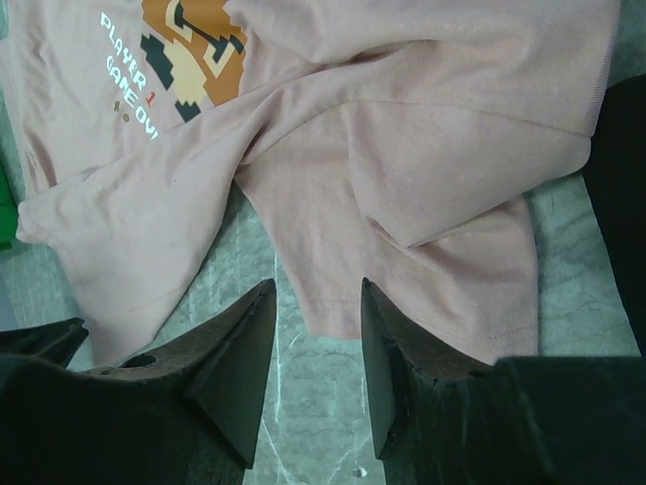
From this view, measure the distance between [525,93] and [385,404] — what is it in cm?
12.6

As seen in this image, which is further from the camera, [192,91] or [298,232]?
[192,91]

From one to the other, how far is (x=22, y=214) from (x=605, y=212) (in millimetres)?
600

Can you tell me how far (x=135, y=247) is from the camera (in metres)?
0.392

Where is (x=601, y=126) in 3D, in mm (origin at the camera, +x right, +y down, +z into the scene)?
(101, -42, 147)

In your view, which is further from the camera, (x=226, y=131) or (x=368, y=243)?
(x=226, y=131)

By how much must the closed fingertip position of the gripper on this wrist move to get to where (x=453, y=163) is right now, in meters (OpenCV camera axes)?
(0.058, -0.052, 0.021)

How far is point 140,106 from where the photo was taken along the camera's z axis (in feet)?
1.107

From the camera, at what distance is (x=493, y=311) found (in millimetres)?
192

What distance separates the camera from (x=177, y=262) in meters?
0.352

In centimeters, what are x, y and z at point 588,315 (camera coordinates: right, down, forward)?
(11.6, 3.4, 17.7)

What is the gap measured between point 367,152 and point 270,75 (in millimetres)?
99

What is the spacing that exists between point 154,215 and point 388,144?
245mm

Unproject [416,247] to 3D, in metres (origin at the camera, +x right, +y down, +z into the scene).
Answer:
(0.044, 0.003, 0.204)

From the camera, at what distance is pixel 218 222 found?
29.4 cm

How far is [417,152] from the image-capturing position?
0.599 feet

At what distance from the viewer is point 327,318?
0.879 feet

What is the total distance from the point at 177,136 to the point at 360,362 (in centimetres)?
21.7

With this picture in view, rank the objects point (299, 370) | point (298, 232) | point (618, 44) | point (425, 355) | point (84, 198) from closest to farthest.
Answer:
point (425, 355), point (618, 44), point (298, 232), point (299, 370), point (84, 198)

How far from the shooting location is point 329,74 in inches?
7.87

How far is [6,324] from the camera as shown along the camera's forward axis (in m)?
0.702

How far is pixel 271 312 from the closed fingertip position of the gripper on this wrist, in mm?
20

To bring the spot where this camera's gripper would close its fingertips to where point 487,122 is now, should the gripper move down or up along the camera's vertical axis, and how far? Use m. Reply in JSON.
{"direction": "up", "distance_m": 0.066}

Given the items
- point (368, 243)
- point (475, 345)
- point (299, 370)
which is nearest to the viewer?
point (475, 345)

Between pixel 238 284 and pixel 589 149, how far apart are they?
248 mm

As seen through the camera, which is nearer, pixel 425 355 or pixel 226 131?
pixel 425 355

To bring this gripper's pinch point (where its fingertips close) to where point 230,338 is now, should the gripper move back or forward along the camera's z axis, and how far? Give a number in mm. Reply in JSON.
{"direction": "back", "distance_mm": 59}
